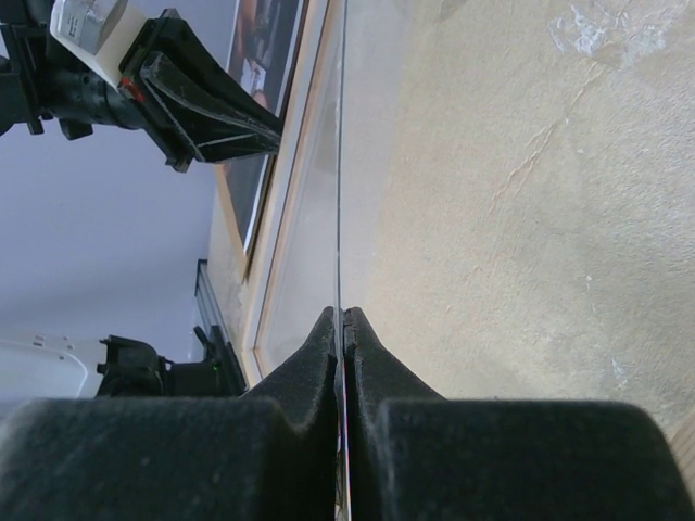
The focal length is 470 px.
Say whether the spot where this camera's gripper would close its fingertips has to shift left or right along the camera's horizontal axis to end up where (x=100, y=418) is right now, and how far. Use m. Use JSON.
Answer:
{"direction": "left", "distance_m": 0.016}

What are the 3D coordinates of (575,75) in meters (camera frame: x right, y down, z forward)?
(0.074, -0.060, 0.153)

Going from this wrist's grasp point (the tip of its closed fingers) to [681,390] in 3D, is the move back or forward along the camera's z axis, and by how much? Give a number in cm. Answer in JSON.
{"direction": "back", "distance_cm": 3.0}

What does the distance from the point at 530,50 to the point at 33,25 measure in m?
0.350

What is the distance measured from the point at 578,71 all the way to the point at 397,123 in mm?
111

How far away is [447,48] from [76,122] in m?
0.322

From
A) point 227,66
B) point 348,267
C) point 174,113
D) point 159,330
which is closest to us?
point 348,267

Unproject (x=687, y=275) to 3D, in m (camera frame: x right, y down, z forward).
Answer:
(0.087, 0.004, 0.120)

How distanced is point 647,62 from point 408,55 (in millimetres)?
134

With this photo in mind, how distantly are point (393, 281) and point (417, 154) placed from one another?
0.066 metres

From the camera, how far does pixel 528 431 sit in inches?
1.28

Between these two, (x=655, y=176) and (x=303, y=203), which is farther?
(x=303, y=203)

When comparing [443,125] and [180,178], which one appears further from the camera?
[180,178]

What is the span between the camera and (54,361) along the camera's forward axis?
0.474m

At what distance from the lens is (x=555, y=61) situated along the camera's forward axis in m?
0.161

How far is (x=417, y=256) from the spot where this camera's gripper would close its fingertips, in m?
0.090

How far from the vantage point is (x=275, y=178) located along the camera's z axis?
440mm

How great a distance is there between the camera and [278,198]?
427 millimetres

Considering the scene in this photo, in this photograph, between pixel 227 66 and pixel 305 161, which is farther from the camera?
pixel 227 66

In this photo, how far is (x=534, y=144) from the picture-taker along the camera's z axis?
6.60 inches

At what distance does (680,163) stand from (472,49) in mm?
105

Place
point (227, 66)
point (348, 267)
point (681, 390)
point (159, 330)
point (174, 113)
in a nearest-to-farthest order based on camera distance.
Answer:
point (681, 390) < point (348, 267) < point (174, 113) < point (227, 66) < point (159, 330)

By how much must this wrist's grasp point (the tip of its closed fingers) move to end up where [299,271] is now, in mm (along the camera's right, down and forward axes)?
(-37, -9, 229)

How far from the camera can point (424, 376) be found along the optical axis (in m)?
0.221

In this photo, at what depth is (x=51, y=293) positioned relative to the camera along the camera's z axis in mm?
744

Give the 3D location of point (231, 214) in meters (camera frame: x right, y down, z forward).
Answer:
(-0.147, -0.058, 0.601)

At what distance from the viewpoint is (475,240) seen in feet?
0.634
